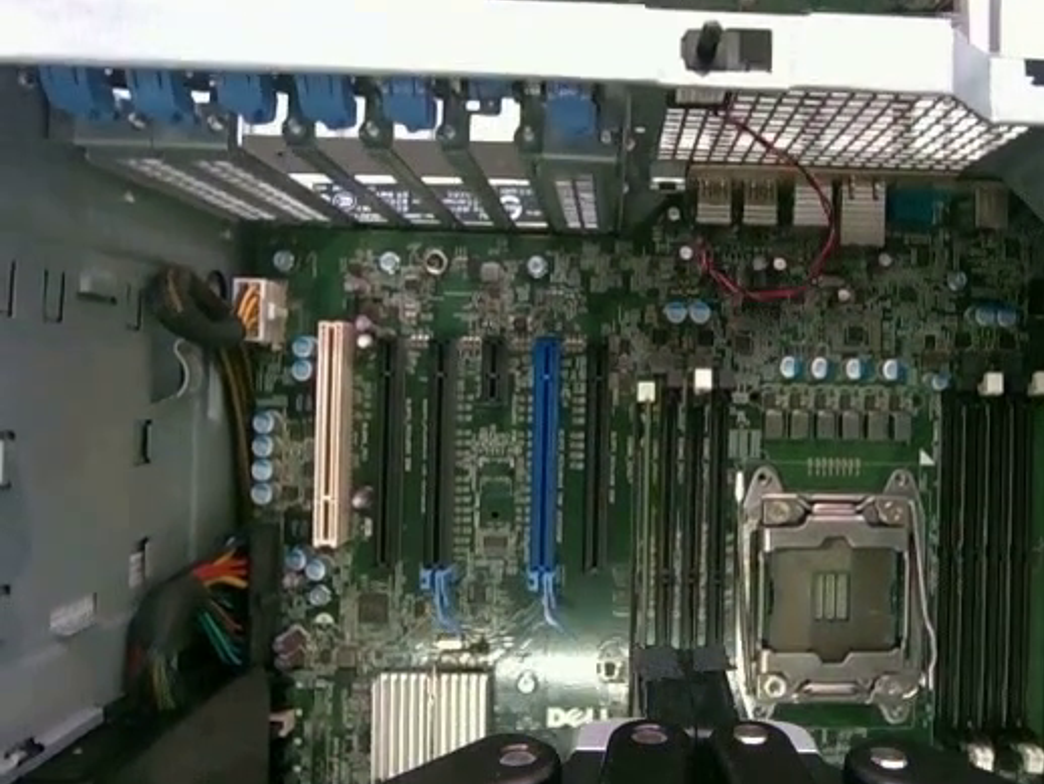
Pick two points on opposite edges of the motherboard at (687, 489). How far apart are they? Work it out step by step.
Physical size: about 31.4 cm
Opposite edges: (274, 523), (1040, 461)
Size in the image = sqrt((1040 - 274)^2 + (523 - 461)^2) = 769 px
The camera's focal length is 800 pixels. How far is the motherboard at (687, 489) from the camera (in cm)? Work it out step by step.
Depth = focal length * physical size / size in the image = 800 * 31.4 / 769 = 32.7 cm
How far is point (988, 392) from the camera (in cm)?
31.1
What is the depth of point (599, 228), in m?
0.312
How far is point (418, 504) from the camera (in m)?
0.320
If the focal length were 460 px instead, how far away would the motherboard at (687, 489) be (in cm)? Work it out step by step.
Depth = focal length * physical size / size in the image = 460 * 31.4 / 769 = 18.8 cm
